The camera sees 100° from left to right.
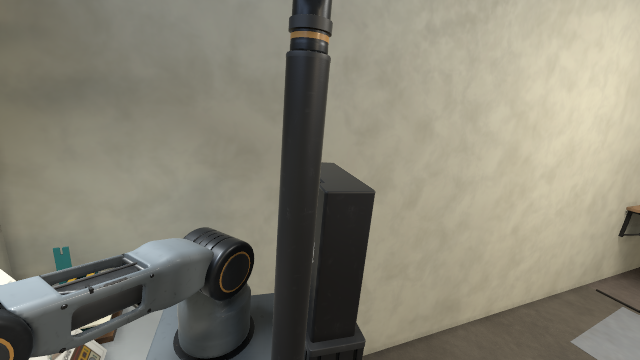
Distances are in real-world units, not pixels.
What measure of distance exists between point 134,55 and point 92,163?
0.36 m

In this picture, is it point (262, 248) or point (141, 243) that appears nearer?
point (141, 243)

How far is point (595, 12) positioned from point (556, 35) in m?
0.35

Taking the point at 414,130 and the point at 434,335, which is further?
the point at 434,335

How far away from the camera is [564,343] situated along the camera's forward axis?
1861 mm

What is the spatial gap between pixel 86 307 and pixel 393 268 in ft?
4.68

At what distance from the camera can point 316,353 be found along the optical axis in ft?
1.63

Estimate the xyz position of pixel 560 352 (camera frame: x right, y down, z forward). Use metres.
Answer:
(1.575, 1.129, 1.783)

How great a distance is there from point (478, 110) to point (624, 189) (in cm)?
207.4

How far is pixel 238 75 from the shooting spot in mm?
957

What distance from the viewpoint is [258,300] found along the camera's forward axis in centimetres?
67.5

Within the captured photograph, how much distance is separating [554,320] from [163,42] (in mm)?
2987

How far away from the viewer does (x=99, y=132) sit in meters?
0.85

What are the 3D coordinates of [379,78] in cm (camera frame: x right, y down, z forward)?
(25.6, -43.6, 117.1)

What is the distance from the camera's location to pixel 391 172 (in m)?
1.33

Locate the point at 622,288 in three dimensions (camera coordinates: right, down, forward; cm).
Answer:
(287.3, 103.0, 258.6)

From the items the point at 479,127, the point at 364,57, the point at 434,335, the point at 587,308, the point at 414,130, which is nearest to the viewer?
the point at 364,57

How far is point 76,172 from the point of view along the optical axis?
856mm

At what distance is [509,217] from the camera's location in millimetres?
1820

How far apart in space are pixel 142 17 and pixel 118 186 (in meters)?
0.54

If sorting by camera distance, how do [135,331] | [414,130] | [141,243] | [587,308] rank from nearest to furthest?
[135,331] → [141,243] → [414,130] → [587,308]

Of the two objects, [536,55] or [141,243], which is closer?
[141,243]

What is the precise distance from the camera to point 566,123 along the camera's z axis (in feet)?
5.83
